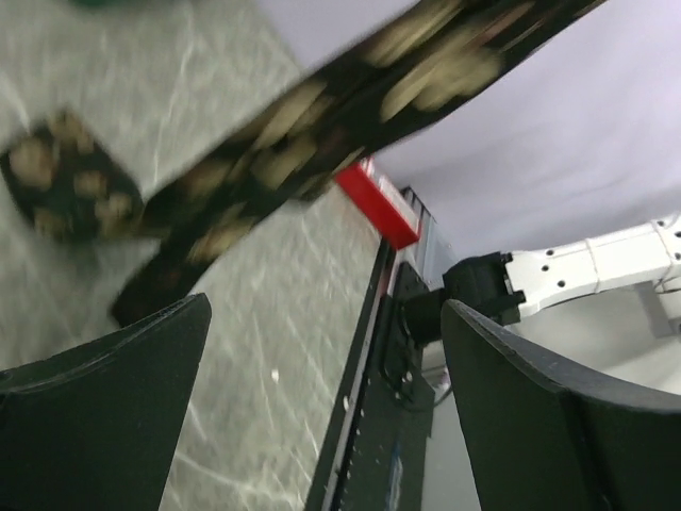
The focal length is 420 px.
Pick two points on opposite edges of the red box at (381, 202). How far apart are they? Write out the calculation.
Physical size: about 5.9 cm
Opposite edges: (366, 216), (397, 190)
Size in pixels = sqrt((397 - 366)^2 + (216 - 190)^2) = 40 px
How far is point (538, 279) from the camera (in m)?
0.436
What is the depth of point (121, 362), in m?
0.092
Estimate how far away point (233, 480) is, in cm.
28.3
